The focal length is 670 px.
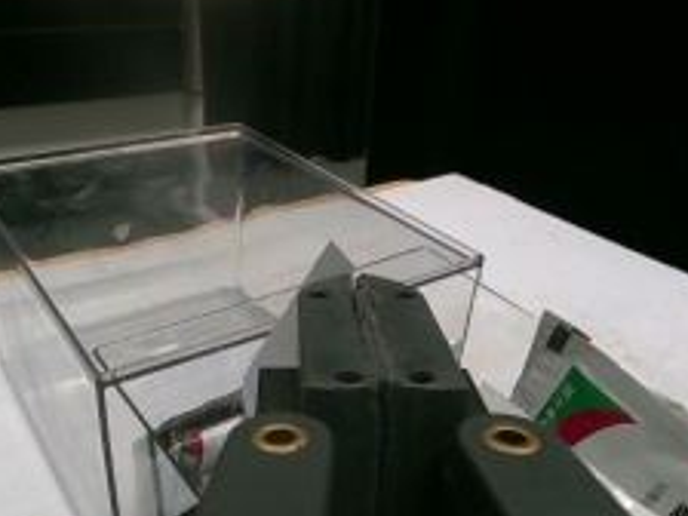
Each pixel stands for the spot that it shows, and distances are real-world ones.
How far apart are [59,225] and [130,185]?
43 mm

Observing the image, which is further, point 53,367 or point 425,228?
point 425,228

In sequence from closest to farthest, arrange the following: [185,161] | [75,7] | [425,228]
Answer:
[425,228] < [185,161] < [75,7]

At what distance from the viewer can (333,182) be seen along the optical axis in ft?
1.074

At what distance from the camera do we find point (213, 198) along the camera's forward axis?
0.392 meters

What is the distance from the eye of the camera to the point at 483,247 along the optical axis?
1.770ft

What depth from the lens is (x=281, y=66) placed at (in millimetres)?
2322

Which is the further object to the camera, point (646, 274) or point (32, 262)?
point (646, 274)

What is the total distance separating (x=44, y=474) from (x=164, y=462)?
14.7 cm

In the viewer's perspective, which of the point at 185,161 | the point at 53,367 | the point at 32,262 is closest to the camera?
the point at 53,367

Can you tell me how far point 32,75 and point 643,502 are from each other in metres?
1.938

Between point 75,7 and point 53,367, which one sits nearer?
point 53,367

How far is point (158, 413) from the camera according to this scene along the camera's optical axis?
0.629 feet

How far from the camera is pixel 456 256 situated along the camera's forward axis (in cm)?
26.9

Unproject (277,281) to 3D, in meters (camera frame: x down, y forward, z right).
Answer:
(0.014, 0.396, -0.040)

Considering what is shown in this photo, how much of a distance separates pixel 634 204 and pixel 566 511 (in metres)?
1.274

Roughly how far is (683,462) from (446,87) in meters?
1.363

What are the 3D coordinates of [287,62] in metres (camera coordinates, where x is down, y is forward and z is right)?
(-0.671, 2.335, -0.201)

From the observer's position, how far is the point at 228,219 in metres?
0.407

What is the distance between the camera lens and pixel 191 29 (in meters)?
1.841

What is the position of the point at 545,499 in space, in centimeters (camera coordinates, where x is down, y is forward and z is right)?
(2.3, 6.3, 1.9)

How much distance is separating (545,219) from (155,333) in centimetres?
36.9

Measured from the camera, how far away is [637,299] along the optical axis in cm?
48.6
